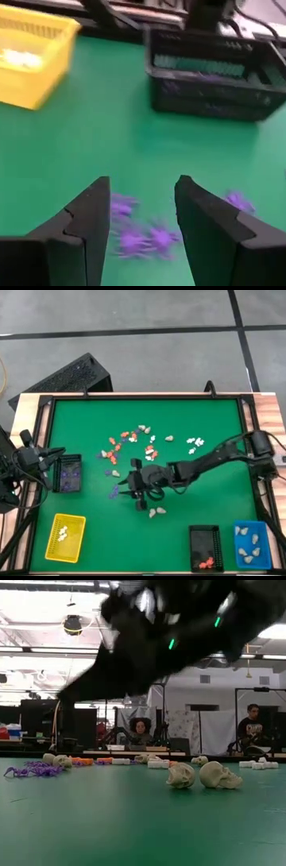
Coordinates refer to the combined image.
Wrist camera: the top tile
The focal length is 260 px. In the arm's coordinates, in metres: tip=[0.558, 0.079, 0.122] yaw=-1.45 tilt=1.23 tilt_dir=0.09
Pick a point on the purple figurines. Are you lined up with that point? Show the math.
Purple figurines: pixel (138, 233)
Spot straight below the gripper: (122, 278)
Gap right in the picture: about 0.012 m
Gap up in the picture: about 0.032 m
Picture right, in the arm's axes = (cos(yaw), sin(yaw)) = (cos(-1.45), sin(-1.45)) = (0.121, -0.993)
Picture up, in the arm's axes = (-sin(yaw), cos(yaw)) = (0.993, 0.121)
Move = gap right * picture right + gap up * picture up = 0.012 * (0.121, -0.993) + 0.032 * (0.993, 0.121) = (0.033, -0.008) m
New position = tip + move = (0.558, 0.079) + (0.033, -0.008) = (0.591, 0.071) m
Distance to move = sqrt(0.033^2 + (-0.008)^2) = 0.034 m
Lined up (within 0.02 m)? 0.034 >= 0.02, so no
